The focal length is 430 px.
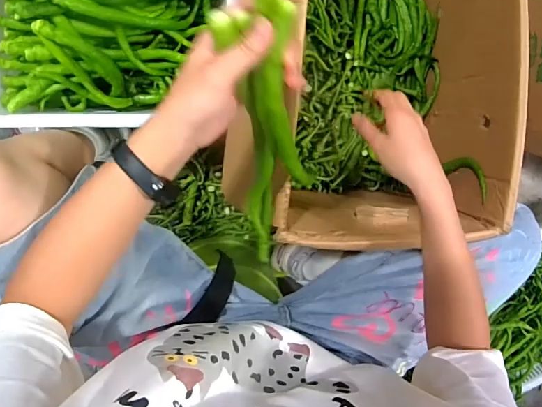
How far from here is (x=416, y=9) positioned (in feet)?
2.41

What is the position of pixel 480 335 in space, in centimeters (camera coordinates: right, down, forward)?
(22.7, 14.8, 41.0)

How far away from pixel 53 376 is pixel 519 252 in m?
0.57

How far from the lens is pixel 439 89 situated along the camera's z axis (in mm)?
727

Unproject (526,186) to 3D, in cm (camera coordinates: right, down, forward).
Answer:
(65.9, -2.3, 96.1)

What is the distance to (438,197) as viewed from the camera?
1.341 feet

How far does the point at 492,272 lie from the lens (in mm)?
537

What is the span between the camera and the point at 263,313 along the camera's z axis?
53.5 centimetres

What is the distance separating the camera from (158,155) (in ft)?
1.03

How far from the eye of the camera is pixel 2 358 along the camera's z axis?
0.26 metres

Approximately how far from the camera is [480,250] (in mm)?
556

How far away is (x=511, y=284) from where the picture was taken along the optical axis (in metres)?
0.54

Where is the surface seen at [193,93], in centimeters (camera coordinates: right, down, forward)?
(-5.6, -7.9, 29.9)
